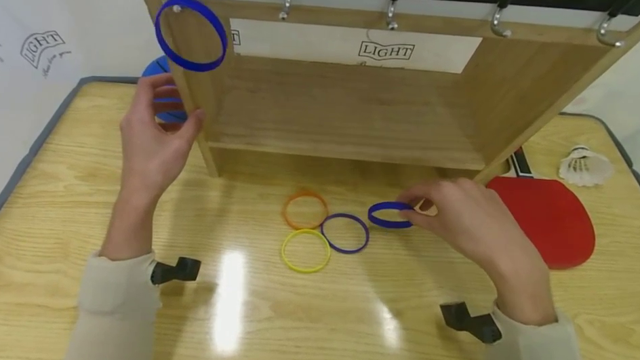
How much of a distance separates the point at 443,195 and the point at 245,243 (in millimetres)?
271

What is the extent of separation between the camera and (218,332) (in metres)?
0.42

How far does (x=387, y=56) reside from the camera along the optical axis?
22.75 inches

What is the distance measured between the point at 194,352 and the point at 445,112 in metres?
0.48

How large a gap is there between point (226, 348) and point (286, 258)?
137 mm

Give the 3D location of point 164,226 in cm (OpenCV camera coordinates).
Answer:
(-22.6, 7.5, 48.0)

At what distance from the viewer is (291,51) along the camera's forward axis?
1.897 feet

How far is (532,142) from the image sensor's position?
62.4 cm

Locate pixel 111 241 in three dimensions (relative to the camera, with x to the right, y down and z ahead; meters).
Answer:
(-0.201, 0.066, 0.316)

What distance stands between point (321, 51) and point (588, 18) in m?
0.38

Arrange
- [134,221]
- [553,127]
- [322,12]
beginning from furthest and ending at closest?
[553,127]
[134,221]
[322,12]

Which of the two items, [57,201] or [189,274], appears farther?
[57,201]

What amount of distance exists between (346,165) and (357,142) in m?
0.11

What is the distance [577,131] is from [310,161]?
19.45 inches

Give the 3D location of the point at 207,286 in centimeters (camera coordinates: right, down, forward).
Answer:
(-14.8, 15.5, 44.3)

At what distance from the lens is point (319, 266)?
0.47 metres

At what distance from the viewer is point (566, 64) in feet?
1.12

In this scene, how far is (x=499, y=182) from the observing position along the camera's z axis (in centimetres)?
54.0

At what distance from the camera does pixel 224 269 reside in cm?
45.4

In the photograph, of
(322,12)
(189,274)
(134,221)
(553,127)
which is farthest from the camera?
(553,127)

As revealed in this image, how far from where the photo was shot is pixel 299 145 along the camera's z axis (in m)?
0.45

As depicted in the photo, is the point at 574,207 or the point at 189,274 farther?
the point at 574,207

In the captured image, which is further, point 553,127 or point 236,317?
point 553,127
